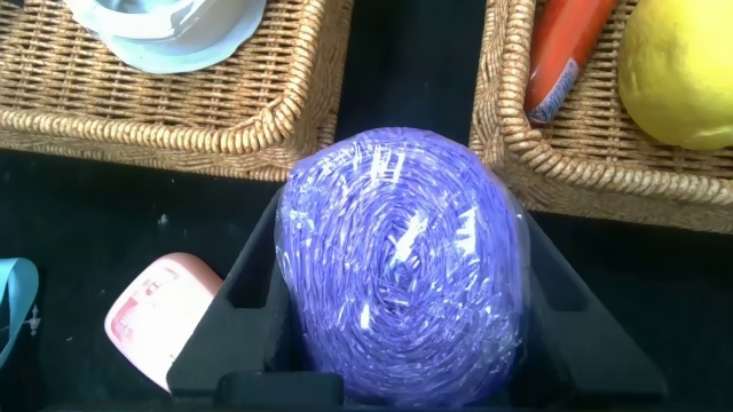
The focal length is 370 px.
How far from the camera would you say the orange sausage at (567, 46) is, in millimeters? 163
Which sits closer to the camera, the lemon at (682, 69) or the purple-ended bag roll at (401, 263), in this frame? purple-ended bag roll
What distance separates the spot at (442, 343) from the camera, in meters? 0.083
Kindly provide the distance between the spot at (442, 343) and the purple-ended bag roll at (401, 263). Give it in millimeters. 20
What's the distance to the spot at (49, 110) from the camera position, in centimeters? 20.8
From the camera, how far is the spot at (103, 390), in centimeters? 19.3
